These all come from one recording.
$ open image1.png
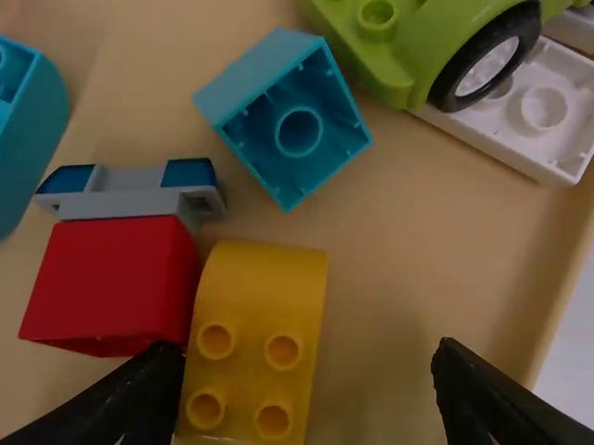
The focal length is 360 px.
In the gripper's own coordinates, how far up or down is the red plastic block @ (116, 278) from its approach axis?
up by 2.4 centimetres
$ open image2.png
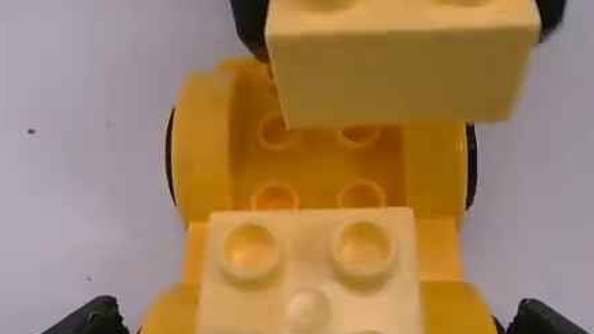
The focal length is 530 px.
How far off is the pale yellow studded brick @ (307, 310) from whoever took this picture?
7.3 centimetres
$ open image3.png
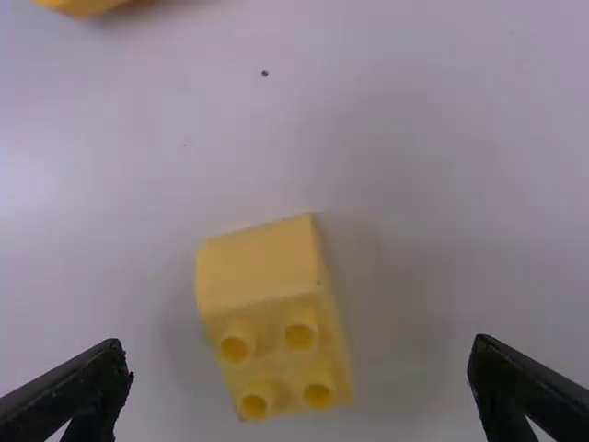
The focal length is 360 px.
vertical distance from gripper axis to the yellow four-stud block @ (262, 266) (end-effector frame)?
up by 2.5 centimetres
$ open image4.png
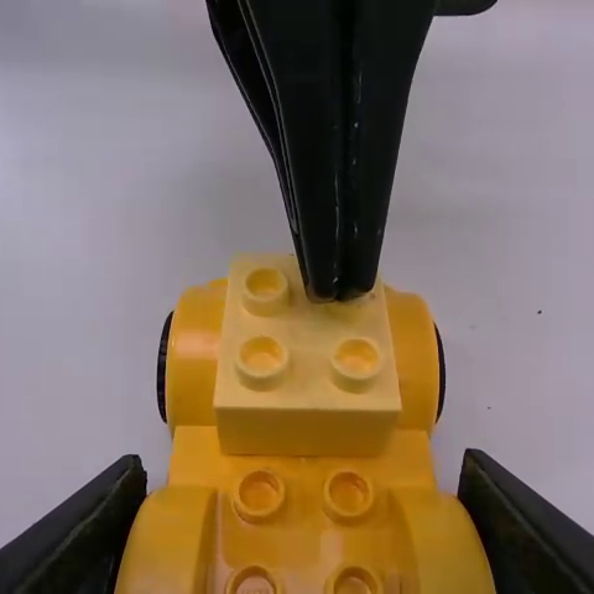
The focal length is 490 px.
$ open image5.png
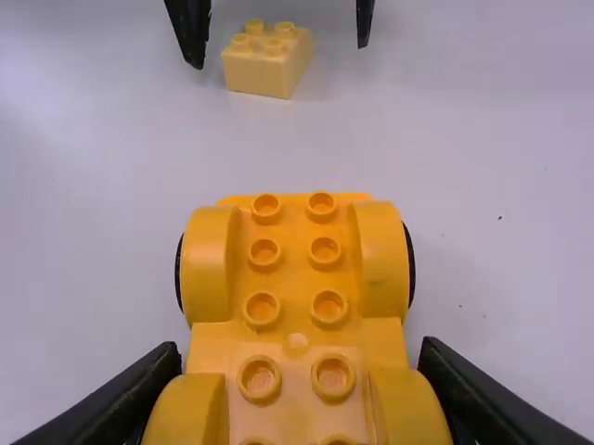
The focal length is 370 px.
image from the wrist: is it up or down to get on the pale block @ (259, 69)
up
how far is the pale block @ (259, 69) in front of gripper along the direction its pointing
11.7 centimetres
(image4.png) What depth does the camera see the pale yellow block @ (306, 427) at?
8.8 centimetres
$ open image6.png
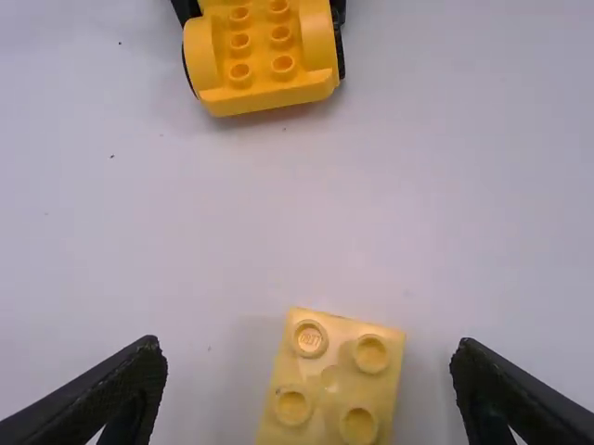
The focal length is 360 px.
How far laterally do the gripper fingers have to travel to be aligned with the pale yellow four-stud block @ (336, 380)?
right by 0.7 centimetres
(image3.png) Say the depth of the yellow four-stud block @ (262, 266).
8.8 centimetres
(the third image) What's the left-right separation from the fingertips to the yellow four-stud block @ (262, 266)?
left by 0.9 centimetres
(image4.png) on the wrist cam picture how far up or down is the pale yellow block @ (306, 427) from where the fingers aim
up by 1.4 centimetres
